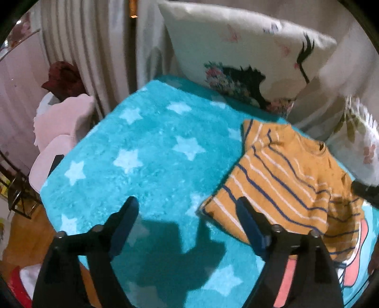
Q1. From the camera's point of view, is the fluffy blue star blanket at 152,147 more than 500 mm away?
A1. No

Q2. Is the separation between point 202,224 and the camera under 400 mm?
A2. Yes

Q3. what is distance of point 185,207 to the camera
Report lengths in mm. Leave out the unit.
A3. 199

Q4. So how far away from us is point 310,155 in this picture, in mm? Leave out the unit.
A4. 260

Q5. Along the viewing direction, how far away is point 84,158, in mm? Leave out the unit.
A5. 229

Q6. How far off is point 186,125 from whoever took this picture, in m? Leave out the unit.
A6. 0.286

